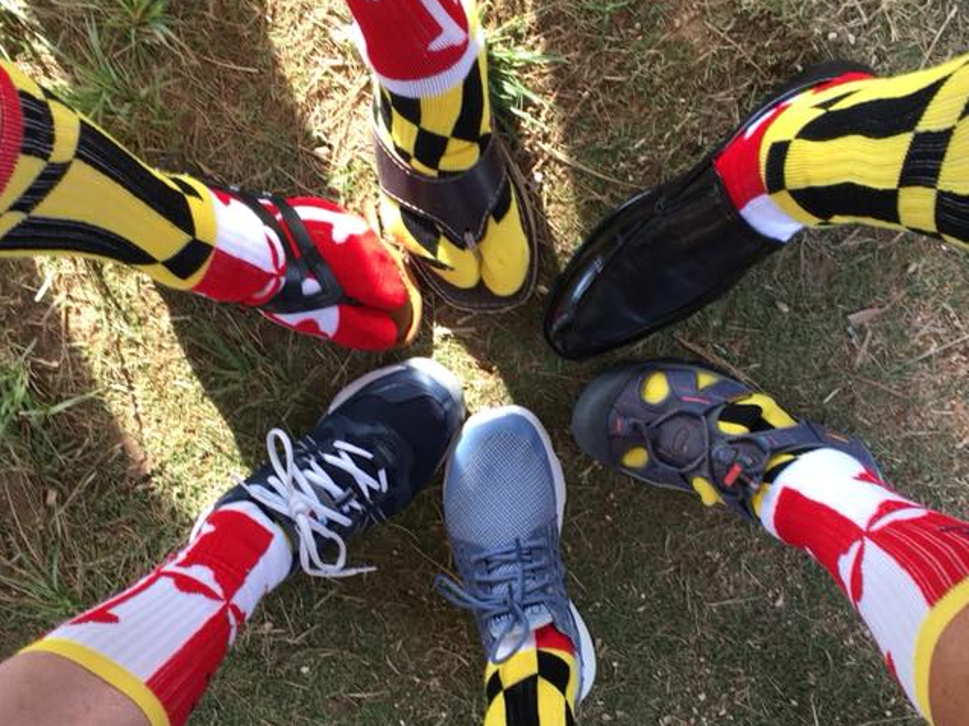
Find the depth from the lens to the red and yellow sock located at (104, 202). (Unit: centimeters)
Around 69.3 centimeters.
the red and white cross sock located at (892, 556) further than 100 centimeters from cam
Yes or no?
No.
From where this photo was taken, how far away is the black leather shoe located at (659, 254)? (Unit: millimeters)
Around 866 millimeters.
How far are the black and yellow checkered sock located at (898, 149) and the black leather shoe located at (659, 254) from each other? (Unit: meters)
Around 0.253 meters.
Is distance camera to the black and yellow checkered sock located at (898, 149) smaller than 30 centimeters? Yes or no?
No.
